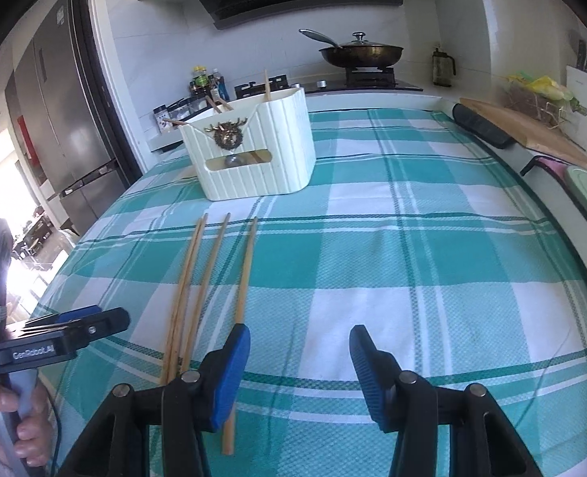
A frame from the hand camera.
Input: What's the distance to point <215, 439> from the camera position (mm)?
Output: 112 millimeters
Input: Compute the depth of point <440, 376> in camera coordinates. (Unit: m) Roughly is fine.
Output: 0.12 meters
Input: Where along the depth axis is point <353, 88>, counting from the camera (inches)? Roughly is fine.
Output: 26 inches
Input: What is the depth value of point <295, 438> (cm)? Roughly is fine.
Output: 11 centimeters
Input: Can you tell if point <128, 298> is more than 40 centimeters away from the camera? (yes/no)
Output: no
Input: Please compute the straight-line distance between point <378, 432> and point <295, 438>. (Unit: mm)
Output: 49 millimeters
